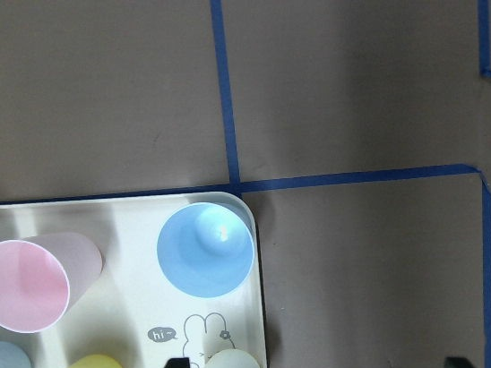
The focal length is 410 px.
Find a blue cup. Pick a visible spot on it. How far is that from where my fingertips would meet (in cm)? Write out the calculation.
Where the fingertips would meet: at (321, 365), depth ~ 16.0 cm
Blue cup: at (206, 248), depth ~ 39.8 cm
Forward = object depth - fingertip depth = 39.8 - 16.0 = 23.8 cm
Right of the fingertips ~ -9.3 cm
Down from the fingertips ~ -2.6 cm
Total distance = sqrt(forward**2 + right**2 + down**2) = sqrt(23.8**2 + (-9.3)**2 + (-2.6)**2) = 25.7 cm
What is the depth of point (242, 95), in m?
0.38
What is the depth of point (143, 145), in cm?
38.8
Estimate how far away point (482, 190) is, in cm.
39.7
